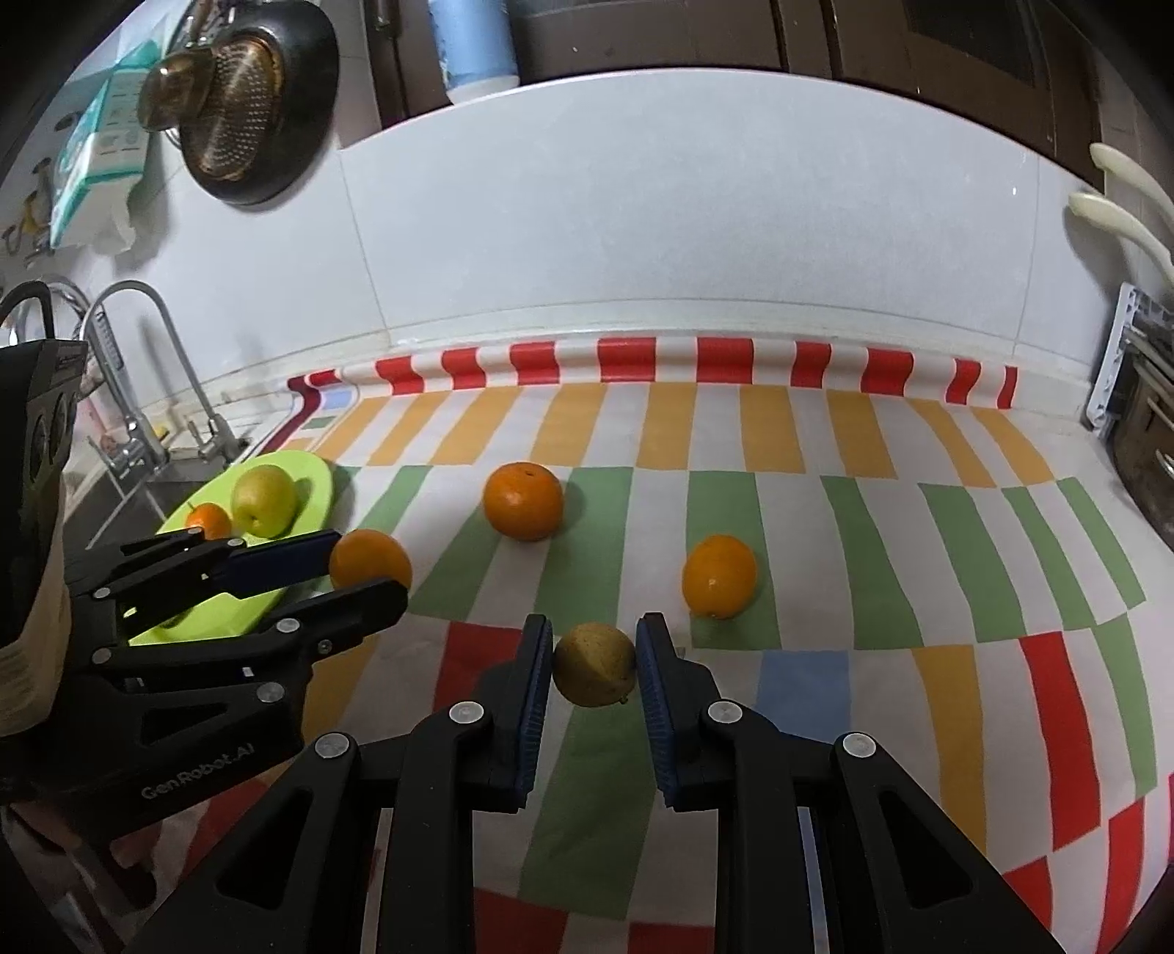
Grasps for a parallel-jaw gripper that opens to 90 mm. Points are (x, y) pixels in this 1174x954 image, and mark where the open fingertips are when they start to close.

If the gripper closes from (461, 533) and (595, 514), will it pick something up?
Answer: Yes

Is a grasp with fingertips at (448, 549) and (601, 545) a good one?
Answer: No

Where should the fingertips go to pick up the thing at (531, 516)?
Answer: [[458, 521], [602, 512]]

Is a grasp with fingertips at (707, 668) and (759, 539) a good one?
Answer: Yes

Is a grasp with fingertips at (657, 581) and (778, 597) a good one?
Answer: Yes

